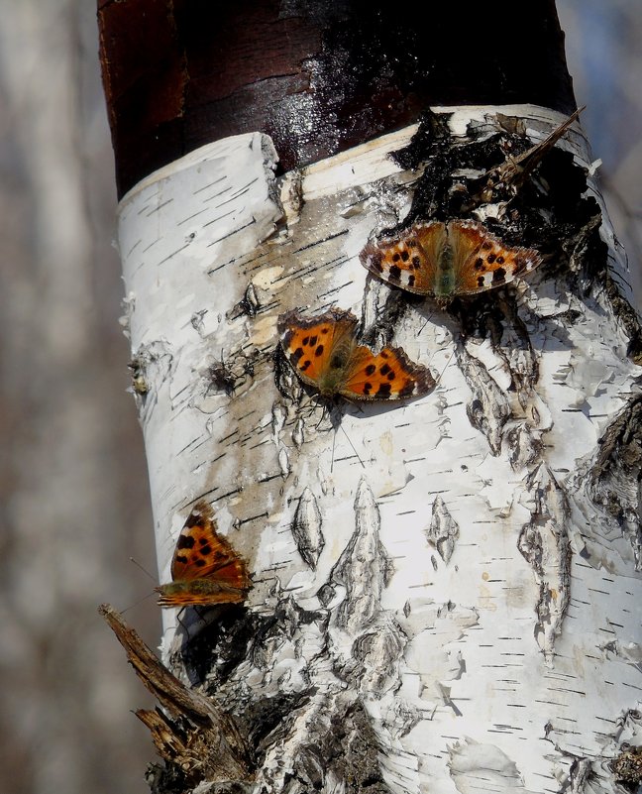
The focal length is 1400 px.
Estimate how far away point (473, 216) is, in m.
0.454
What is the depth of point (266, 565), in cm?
43.6
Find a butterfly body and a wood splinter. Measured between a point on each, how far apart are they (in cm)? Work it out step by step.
Butterfly body: at (447, 260), depth ≈ 42.5 cm
Wood splinter: at (187, 717), depth ≈ 41.0 cm
Gap across the image ≈ 15.6 cm
Depth gap = 42.5 - 41.0 = 1.5 cm
Straight-line distance = √(gap across the image² + depth gap²) = √(15.6² + 1.5²) = 15.7 cm
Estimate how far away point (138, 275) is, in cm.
50.7
